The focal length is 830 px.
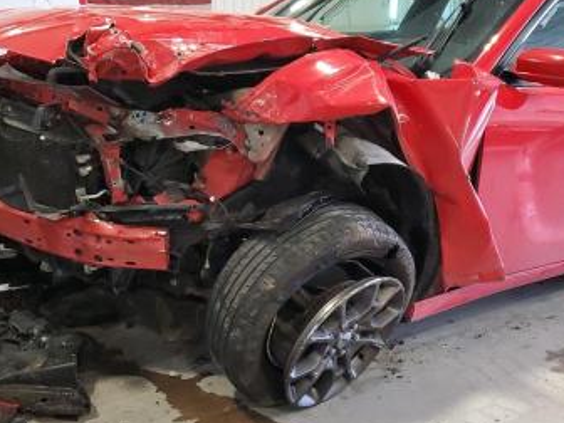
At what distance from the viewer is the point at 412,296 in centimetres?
287

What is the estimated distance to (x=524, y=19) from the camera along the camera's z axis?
2.92 m

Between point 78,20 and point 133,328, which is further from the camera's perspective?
point 133,328

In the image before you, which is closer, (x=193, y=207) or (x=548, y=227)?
(x=193, y=207)

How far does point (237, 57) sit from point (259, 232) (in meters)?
0.53

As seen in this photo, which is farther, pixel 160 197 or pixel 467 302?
pixel 467 302

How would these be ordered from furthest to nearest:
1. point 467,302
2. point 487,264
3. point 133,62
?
point 467,302
point 487,264
point 133,62

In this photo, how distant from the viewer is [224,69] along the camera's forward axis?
2480 mm

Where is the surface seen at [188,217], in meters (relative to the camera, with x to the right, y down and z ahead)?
(-0.28, 0.02, 2.51)

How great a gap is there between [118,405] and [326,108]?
1.19 m

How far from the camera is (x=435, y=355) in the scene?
3125 mm

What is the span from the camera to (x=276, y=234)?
8.42 feet

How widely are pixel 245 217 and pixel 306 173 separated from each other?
0.88ft

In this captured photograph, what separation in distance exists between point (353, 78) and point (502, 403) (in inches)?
48.8

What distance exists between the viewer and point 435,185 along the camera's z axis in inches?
106

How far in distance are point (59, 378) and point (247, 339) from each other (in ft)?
2.01

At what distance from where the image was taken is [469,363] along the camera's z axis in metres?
3.07

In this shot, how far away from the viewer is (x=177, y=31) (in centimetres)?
247

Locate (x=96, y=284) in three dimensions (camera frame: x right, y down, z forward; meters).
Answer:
(-0.68, 0.27, 3.13)

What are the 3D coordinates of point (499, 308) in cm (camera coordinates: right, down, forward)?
(96, 43, 359)

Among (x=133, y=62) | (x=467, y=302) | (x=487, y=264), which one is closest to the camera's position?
(x=133, y=62)

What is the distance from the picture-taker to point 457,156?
8.56ft

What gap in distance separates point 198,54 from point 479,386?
4.97ft
